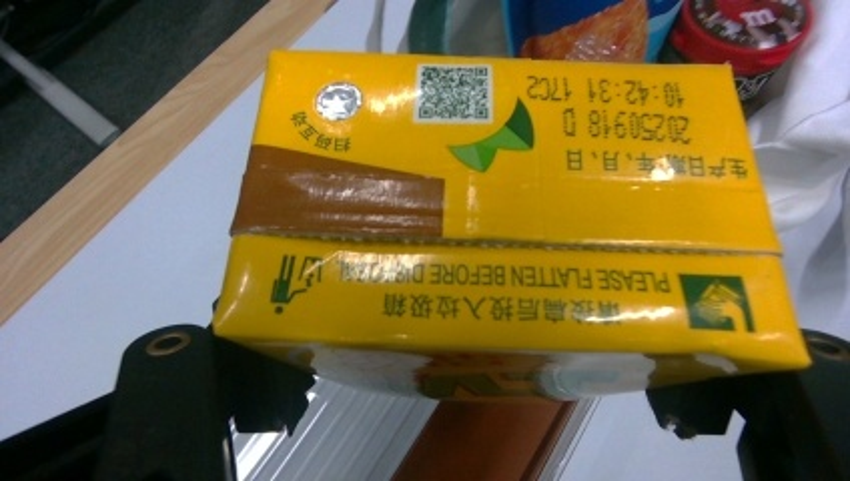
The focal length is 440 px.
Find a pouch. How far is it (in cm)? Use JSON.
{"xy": [590, 25], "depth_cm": 21.1}
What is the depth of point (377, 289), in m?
0.064
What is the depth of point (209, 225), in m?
0.314
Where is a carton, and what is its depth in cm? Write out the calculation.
Location: (502, 201)
Edge pixels: (233, 219), (778, 240)
Apparent span = √((778 - 233)² + (240 - 219)²) = 545 px
True span ≈ 8.3 cm
Distance from the camera = focal length · true span / apparent span = 440 · 8.3 / 545 = 6.7 cm
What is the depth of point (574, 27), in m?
0.208
